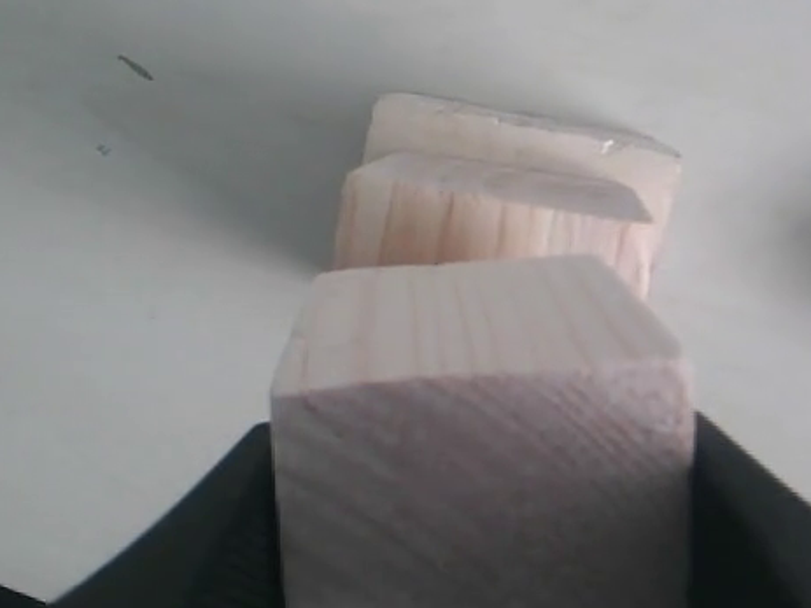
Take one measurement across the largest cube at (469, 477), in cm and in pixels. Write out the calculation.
Physical size ≈ 4.7 cm
Endpoints: (277, 477), (687, 477)
Size in pixels = 687 − 277 = 410 px
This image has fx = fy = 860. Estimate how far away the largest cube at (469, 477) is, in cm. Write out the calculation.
Depth = focal length × physical size ÷ size in pixels = 860 × 4.7 ÷ 410 = 9.9 cm
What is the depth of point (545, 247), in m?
0.16
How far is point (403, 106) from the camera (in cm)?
21.9
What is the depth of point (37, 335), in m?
0.33
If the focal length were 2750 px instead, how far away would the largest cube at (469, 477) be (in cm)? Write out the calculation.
Depth = focal length × physical size ÷ size in pixels = 2750 × 4.7 ÷ 410 = 31.5 cm
